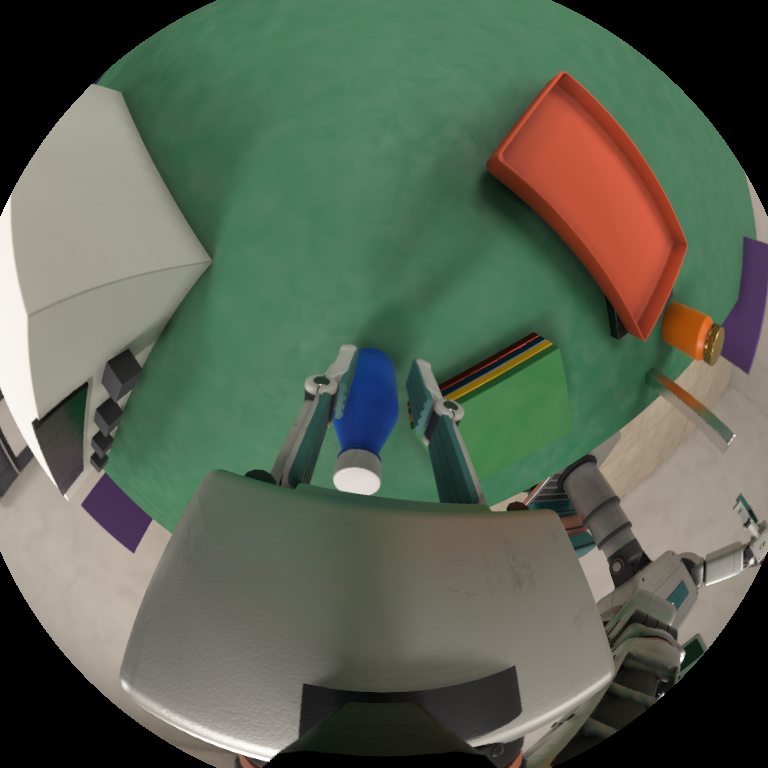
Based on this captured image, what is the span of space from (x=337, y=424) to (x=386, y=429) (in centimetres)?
3.7

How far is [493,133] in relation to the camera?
0.153 metres

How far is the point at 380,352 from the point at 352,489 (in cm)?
15.4

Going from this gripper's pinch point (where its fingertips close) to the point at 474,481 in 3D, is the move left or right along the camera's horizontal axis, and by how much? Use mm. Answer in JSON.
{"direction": "right", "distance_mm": 35}

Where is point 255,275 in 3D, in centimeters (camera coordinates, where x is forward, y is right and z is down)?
(23.2, -13.9, -11.8)

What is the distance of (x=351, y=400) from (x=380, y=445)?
0.041 meters

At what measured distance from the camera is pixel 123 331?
0.513 feet

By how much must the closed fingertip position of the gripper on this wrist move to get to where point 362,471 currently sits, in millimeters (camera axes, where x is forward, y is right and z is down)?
(-31, -12, 55)

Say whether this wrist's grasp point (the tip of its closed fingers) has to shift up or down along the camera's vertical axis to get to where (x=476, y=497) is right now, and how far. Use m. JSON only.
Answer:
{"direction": "down", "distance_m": 0.045}

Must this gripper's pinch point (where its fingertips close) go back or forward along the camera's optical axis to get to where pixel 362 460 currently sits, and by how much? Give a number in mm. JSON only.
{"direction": "back", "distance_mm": 26}

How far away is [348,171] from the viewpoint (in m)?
0.184

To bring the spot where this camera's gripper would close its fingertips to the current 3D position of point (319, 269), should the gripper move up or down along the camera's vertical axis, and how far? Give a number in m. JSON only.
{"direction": "up", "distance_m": 0.112}

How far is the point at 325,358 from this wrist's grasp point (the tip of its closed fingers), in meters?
0.129

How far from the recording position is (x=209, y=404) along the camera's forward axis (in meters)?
0.312

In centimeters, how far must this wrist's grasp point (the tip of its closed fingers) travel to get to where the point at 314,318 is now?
13.1

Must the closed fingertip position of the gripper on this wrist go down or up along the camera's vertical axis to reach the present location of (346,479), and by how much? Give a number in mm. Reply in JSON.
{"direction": "down", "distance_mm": 62}

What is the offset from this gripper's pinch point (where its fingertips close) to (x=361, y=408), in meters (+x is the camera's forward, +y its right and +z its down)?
(0.011, -0.016, 0.022)

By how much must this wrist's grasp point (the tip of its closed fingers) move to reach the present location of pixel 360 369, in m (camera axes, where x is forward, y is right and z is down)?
(0.049, -0.020, -0.009)

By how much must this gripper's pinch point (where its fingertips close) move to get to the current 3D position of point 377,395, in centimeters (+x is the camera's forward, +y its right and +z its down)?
(2.2, -0.4, 1.3)

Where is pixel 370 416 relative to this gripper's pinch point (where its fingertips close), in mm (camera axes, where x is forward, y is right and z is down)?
(7, -9, 27)
